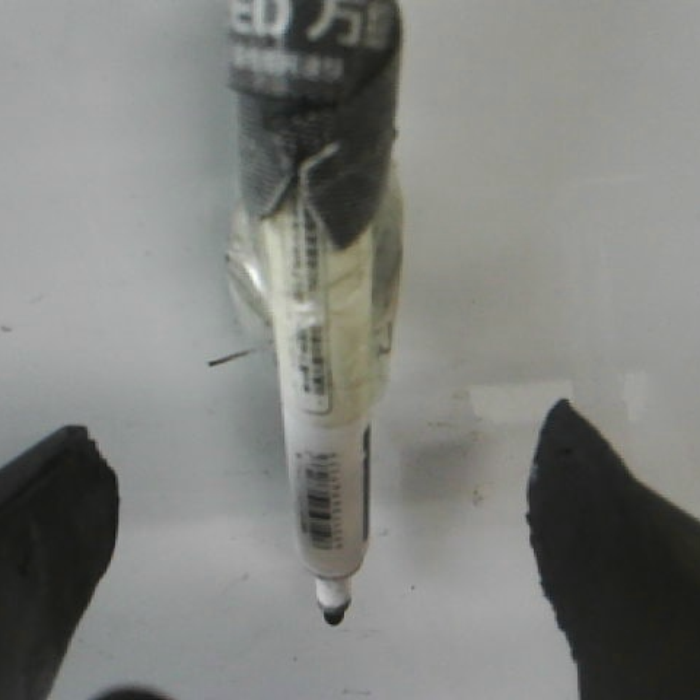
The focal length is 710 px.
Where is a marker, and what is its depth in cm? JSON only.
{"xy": [315, 241], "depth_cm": 9.9}
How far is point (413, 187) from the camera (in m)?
0.12
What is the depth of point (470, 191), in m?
0.13
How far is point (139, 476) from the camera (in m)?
0.15
